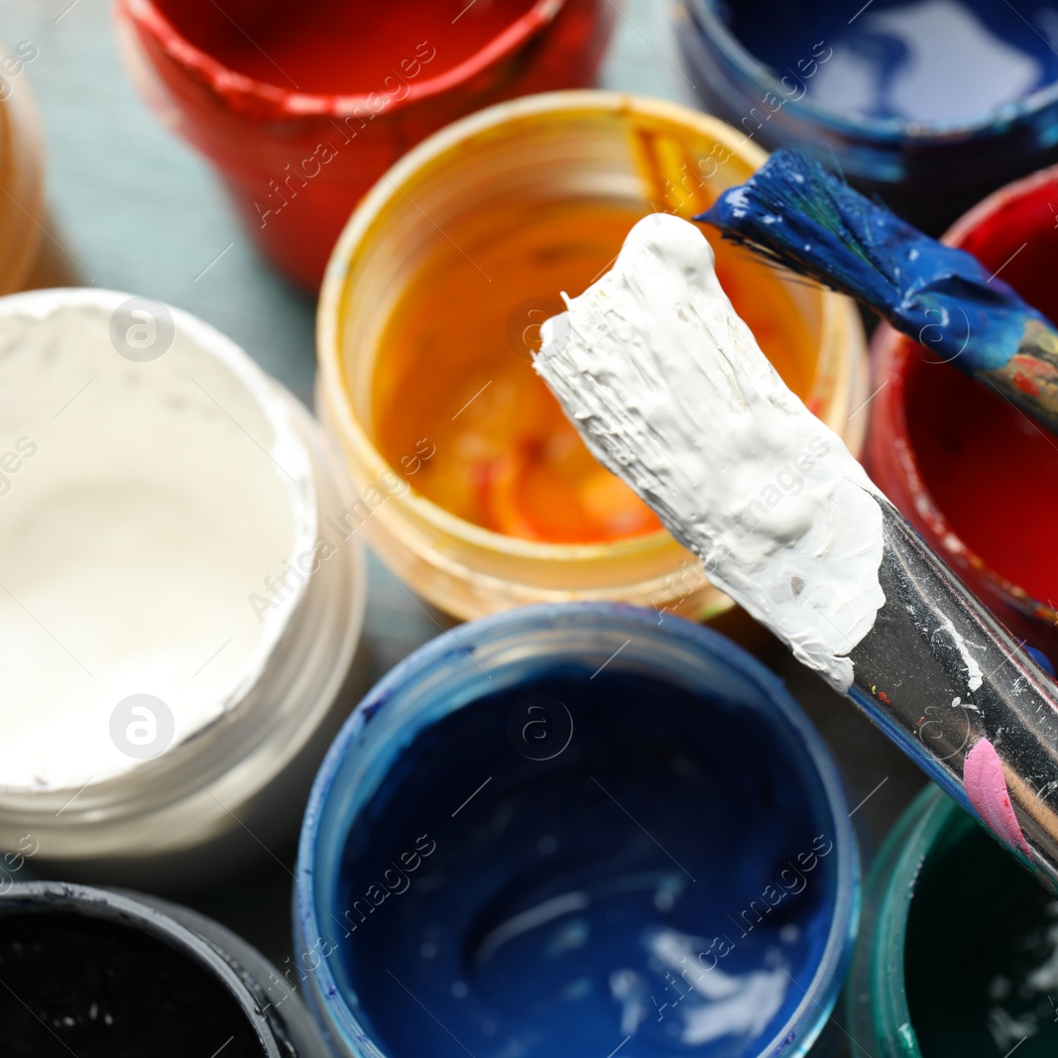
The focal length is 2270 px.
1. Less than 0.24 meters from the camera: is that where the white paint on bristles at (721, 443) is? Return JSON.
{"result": true}
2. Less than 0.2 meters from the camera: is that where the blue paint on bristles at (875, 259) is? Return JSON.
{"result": true}
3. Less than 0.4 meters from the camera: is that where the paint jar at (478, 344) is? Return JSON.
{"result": true}
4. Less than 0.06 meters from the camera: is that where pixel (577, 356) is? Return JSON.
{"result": false}
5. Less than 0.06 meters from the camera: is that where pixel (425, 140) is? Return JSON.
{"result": false}
